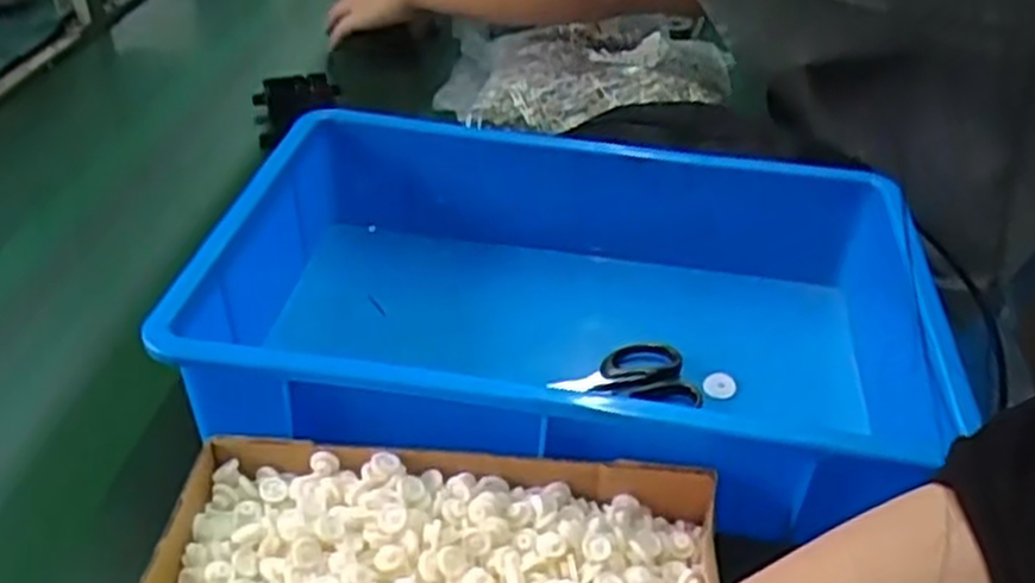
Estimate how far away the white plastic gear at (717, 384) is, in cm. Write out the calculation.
Edges: (701, 386), (737, 386)
Physical span ≈ 2.3 cm
Span in the image = 737 - 701 = 36 px
Focal length ≈ 940 px
Depth = focal length · physical span / span in the image = 940 · 2.3 / 36 = 60.1 cm
